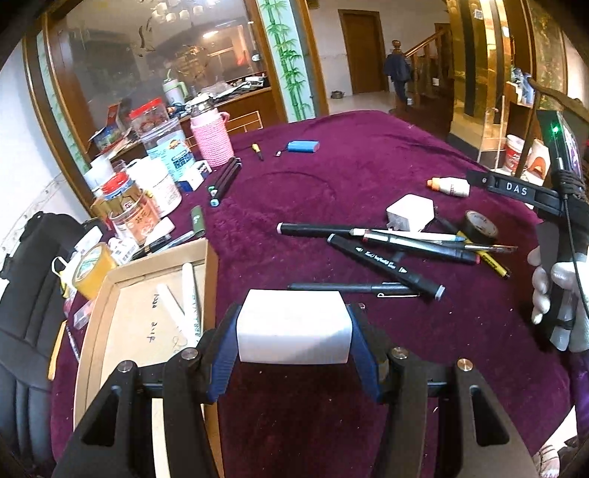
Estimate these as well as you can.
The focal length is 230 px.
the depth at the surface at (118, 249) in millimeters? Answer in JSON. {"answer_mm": 325}
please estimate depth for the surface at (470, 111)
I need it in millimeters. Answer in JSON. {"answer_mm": 1381}
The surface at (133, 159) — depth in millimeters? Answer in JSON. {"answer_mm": 1068}
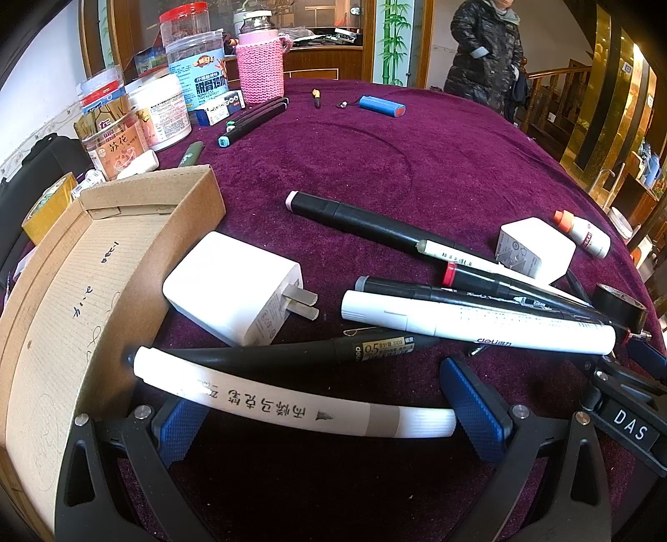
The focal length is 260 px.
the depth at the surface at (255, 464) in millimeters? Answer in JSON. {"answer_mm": 85}
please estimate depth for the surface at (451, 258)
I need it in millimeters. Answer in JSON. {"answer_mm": 131}
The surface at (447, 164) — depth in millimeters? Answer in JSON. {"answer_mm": 231}
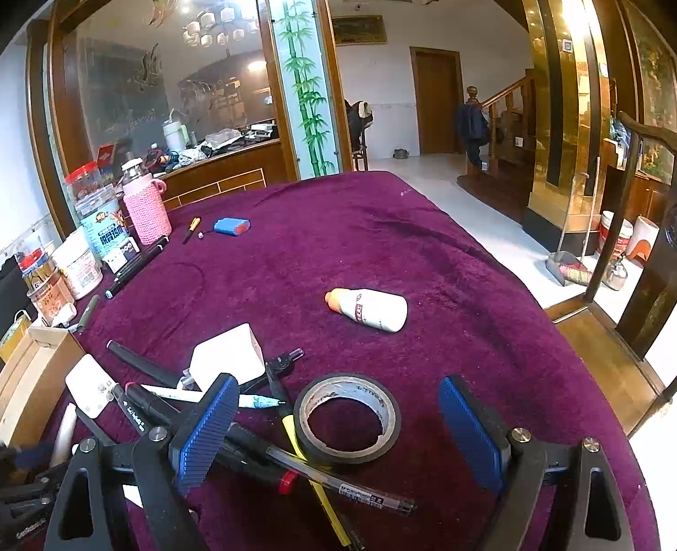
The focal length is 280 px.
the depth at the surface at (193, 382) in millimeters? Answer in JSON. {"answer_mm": 178}
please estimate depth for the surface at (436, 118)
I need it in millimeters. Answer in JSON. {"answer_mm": 4059}
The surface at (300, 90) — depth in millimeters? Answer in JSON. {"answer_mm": 1108}
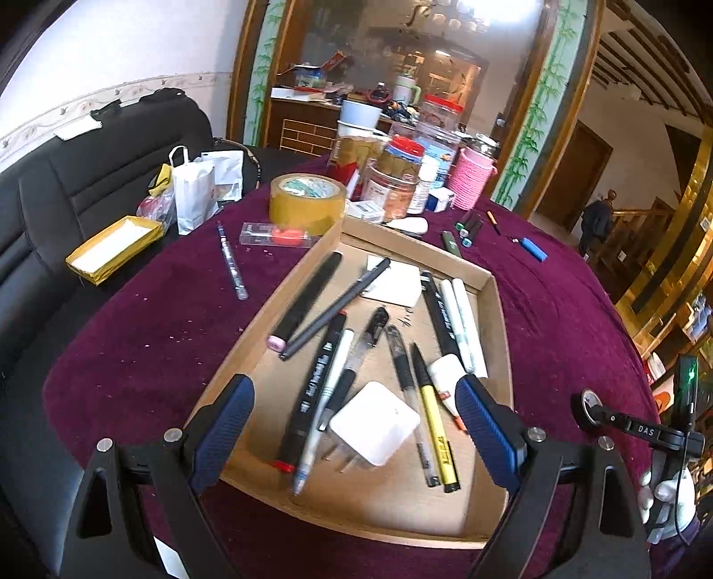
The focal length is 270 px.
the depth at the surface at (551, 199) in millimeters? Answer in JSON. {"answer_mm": 3745}
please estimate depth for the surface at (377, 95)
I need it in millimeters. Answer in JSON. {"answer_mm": 1083}
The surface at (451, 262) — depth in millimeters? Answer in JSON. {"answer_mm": 331}
